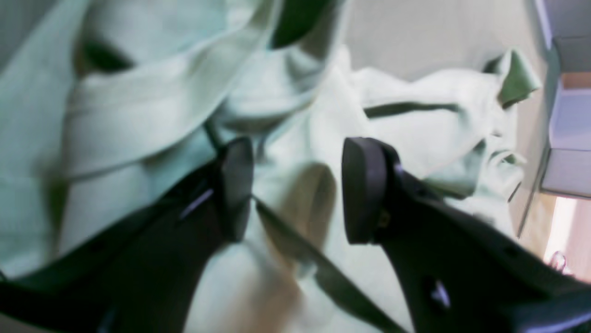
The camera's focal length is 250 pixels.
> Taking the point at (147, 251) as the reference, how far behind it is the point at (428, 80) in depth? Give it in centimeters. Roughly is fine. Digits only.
15
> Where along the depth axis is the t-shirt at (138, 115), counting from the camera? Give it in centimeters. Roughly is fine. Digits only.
10
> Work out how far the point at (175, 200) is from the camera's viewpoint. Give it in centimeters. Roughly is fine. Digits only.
8
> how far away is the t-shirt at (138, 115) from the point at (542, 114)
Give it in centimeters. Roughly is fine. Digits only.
64
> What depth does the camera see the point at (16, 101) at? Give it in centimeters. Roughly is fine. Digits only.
8
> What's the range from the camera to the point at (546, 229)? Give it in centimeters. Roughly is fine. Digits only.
58
